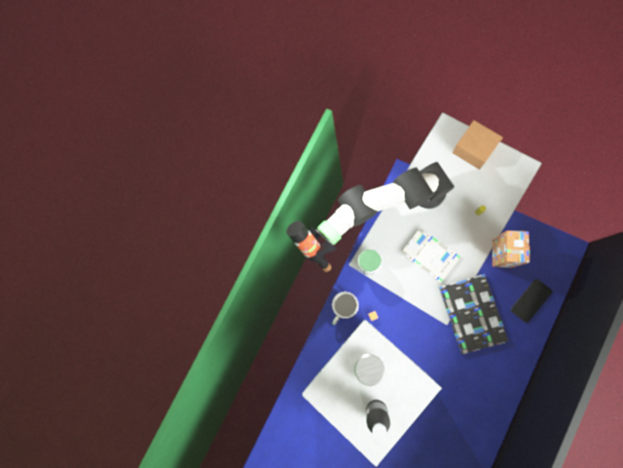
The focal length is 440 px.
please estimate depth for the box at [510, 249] 1.42 m
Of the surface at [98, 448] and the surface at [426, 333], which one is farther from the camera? the surface at [98, 448]
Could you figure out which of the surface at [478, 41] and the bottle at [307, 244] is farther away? the surface at [478, 41]
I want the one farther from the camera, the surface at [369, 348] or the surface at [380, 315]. the surface at [380, 315]
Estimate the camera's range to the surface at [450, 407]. 1.52 m
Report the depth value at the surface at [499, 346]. 1.53 m
